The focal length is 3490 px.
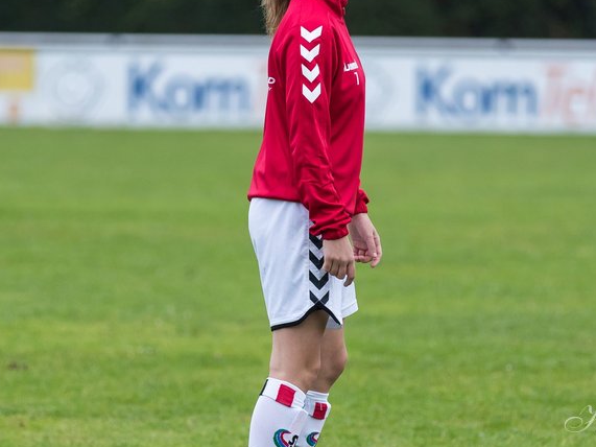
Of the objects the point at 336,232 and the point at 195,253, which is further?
the point at 195,253

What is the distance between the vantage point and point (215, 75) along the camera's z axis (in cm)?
5721

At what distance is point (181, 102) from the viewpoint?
188 feet

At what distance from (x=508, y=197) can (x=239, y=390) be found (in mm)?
19860

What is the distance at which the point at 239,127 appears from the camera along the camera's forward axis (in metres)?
57.0

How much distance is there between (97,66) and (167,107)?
1556 millimetres

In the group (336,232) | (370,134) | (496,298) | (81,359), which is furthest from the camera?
(370,134)

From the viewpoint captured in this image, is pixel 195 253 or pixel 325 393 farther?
pixel 195 253

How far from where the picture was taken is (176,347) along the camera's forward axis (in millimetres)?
19854

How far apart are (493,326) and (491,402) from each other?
467 centimetres

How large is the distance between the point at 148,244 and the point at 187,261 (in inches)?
74.9

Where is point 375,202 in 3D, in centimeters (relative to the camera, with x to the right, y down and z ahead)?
(79, -22, 3568)

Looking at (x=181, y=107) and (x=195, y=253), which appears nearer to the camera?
(x=195, y=253)

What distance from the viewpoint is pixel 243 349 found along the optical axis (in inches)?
783

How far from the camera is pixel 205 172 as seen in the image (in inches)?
1664

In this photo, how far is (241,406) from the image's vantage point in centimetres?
1665

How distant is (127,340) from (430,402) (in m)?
3.74

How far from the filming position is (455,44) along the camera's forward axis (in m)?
59.4

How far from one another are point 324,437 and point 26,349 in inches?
180

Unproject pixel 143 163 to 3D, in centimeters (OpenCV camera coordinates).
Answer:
(-197, -77, 4451)

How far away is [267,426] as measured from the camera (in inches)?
442

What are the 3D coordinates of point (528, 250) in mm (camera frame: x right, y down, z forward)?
(1903, 220, 28774)

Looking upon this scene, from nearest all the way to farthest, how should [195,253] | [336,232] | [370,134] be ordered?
[336,232] < [195,253] < [370,134]
